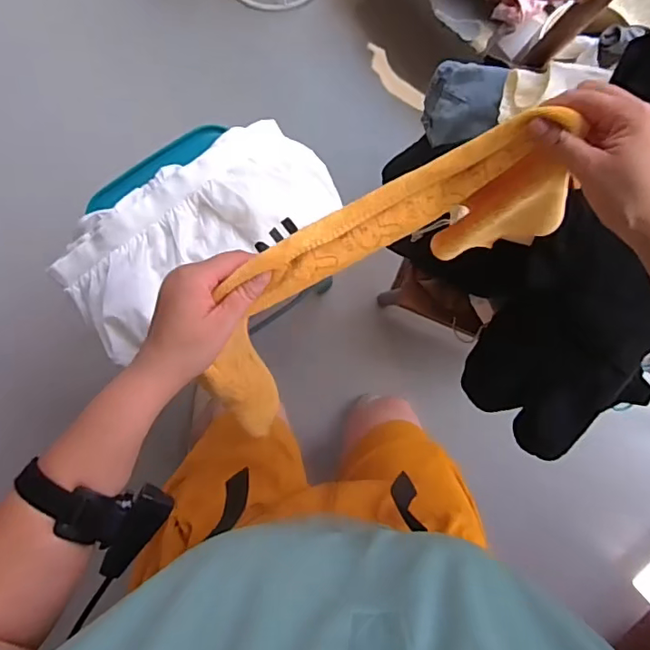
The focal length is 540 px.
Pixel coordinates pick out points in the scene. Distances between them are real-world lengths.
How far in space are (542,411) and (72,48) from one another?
1.638 m

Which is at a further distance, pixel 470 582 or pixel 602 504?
pixel 602 504

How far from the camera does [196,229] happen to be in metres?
0.804

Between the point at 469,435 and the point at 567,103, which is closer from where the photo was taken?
the point at 567,103

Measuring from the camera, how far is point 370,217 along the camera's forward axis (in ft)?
1.485

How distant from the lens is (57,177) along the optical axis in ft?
6.617

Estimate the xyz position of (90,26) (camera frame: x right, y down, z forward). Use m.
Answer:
(-0.663, -0.842, 1.523)

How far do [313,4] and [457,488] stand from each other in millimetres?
1130

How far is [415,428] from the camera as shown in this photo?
2.592ft

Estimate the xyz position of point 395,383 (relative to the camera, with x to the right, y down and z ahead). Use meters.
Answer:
(0.175, 0.145, 1.339)

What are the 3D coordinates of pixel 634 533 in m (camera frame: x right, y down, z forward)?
(0.775, 0.522, 1.352)

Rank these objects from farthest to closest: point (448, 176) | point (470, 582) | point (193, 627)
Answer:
point (448, 176) > point (470, 582) > point (193, 627)

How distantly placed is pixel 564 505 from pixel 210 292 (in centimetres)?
132.9

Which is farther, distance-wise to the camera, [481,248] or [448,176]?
[481,248]

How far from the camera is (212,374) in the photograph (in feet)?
1.694

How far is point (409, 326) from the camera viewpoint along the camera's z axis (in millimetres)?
1298

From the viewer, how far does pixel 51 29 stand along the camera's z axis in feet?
5.231

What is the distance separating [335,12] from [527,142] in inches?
41.05

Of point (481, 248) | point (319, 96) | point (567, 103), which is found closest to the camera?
point (567, 103)

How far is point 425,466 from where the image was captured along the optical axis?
74.7 cm

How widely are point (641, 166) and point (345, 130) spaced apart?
1.100 m

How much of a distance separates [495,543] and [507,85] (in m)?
1.215

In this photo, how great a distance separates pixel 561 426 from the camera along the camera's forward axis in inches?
31.96
